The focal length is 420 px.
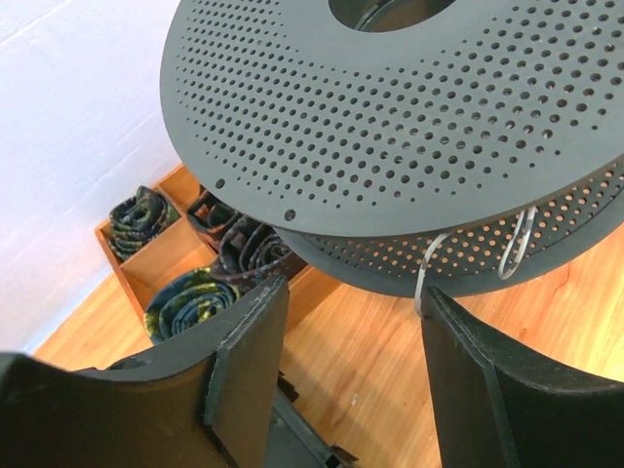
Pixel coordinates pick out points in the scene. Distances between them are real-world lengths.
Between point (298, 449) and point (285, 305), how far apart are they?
22.5 cm

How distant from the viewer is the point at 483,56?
0.111 metres

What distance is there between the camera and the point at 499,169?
9.7 cm

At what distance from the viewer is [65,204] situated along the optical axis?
0.485 meters

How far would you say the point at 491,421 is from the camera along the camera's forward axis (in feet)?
0.223

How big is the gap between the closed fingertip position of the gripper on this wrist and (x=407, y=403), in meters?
0.211

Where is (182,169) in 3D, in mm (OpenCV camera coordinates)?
(-158, -80, 541)

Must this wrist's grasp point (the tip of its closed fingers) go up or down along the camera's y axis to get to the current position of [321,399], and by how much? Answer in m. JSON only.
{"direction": "down", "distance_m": 0.116}

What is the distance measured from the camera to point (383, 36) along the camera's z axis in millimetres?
130

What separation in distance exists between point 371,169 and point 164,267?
0.420 metres

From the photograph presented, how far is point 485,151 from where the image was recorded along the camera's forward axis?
101mm

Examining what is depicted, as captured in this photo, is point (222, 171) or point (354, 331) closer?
point (222, 171)

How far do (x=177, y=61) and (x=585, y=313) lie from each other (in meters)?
0.324

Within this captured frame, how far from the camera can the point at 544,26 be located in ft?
0.356

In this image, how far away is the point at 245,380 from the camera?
0.097 meters

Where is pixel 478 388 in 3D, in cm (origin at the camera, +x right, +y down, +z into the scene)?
(3.1, 2.9, 7.6)

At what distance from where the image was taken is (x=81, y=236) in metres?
0.509

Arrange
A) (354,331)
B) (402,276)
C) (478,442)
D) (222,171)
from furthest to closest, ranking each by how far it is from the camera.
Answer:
(354,331) > (402,276) > (222,171) > (478,442)

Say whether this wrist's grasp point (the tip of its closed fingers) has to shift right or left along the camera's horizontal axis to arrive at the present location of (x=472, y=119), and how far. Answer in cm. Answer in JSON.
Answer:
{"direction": "right", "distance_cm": 2.6}

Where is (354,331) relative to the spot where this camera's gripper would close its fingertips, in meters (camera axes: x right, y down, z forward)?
(0.023, 0.067, 0.222)

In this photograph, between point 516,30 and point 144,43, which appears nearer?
point 516,30

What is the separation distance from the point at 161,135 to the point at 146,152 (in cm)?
2.8

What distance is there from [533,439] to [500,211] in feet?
0.179

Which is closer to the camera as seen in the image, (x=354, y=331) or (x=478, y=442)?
(x=478, y=442)

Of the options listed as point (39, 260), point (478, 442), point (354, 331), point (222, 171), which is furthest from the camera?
point (39, 260)

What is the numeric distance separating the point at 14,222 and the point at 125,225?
0.335 feet

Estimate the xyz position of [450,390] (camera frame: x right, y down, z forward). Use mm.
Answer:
(33, 37, 97)
